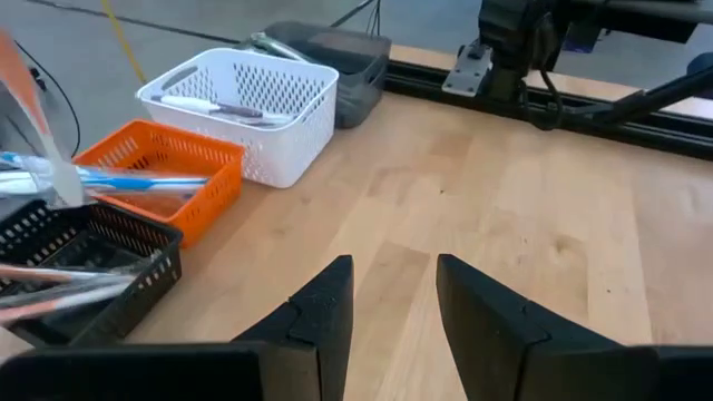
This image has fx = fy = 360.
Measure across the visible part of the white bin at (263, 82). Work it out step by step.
Actual size ≈ 22.0 cm
Opposite edges: (136, 94), (332, 132)
Apparent size = √((332 − 136)² + (132 − 94)²) = 200 px
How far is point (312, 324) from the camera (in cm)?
6.5
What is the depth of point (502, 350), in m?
0.067
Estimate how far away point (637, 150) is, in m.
0.463
